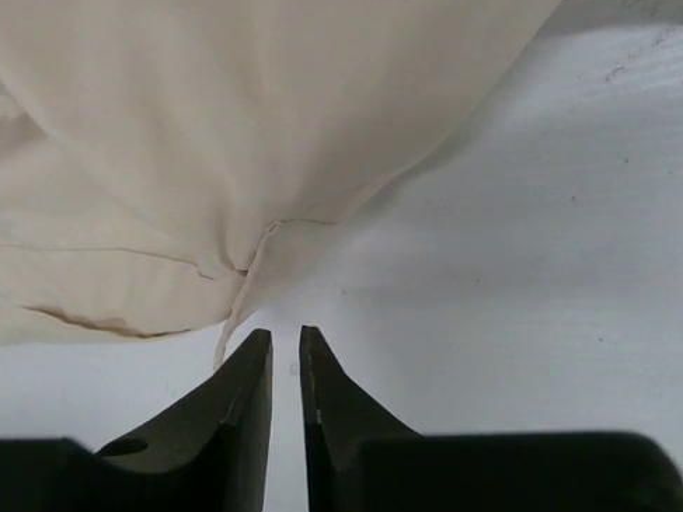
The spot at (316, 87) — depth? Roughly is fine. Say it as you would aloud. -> Fourteen centimetres.
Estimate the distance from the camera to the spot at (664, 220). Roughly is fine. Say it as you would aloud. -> Sixteen centimetres.
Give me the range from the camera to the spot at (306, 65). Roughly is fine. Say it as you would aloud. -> Thirteen centimetres.
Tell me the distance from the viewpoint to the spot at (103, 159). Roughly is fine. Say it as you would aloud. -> Fifteen centimetres.
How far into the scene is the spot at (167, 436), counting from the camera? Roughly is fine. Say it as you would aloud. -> Eight centimetres.
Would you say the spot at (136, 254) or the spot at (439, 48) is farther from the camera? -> The spot at (136, 254).
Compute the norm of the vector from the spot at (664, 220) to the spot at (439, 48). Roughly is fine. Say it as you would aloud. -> Eight centimetres.
